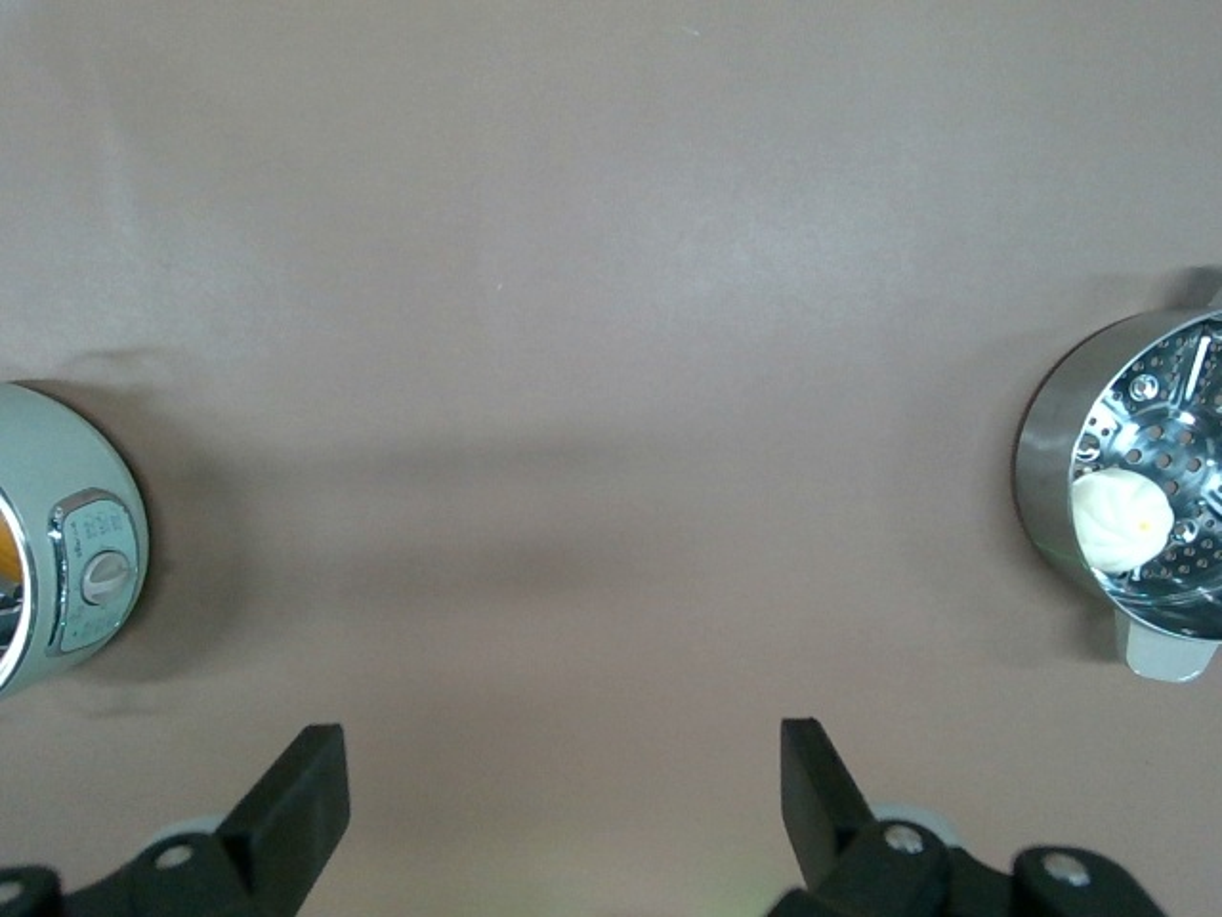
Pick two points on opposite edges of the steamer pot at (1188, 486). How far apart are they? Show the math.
Actual span ≈ 24.4 cm
Edge pixels: (1117, 323), (1117, 646)
Apparent span = 646 - 323 = 323 px
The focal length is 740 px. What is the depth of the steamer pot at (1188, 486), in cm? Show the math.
Distance from the camera = focal length · actual span / apparent span = 740 · 24.4 / 323 = 55.9 cm
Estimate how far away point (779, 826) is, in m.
0.649
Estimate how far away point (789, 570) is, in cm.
60.6
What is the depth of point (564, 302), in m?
0.576
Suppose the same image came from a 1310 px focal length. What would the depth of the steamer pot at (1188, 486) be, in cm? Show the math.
Distance from the camera = focal length · actual span / apparent span = 1310 · 24.4 / 323 = 99.0 cm
